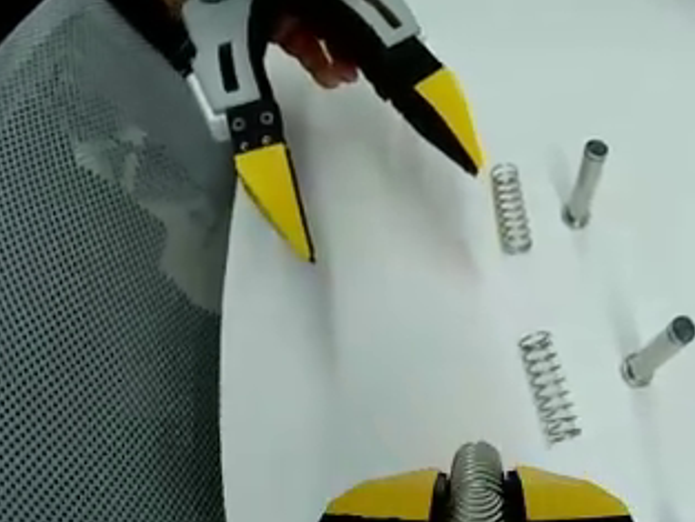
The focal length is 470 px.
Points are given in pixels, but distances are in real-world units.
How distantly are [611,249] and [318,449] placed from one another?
0.601ft

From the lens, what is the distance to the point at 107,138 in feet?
0.800

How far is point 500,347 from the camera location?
21.3 cm

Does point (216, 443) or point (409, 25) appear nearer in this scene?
point (409, 25)

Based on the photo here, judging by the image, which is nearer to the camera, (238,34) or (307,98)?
(238,34)

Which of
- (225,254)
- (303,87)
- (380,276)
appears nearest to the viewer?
(380,276)

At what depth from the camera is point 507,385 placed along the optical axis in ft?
0.667

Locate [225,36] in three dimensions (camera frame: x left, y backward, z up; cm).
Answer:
(5.8, -18.6, 9.6)

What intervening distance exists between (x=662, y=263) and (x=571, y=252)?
2.08 inches

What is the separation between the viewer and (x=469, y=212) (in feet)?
0.835

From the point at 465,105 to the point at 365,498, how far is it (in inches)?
6.54

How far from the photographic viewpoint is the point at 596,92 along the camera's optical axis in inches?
11.12

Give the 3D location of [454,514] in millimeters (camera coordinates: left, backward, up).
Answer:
(-23, -101, -62)

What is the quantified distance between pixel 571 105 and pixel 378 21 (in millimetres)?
160

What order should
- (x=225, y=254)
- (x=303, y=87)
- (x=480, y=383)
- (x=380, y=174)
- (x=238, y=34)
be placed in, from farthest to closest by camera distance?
(x=303, y=87) > (x=225, y=254) > (x=380, y=174) > (x=480, y=383) > (x=238, y=34)

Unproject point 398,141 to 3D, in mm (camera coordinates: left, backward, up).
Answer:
(-31, -294, 77)

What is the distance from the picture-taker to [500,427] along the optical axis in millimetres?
195

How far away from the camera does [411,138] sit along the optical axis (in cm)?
29.2

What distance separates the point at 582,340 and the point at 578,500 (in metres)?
0.142

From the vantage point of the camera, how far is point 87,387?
0.205 meters

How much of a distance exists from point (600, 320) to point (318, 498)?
0.530 feet

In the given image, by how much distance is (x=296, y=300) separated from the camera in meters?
0.252
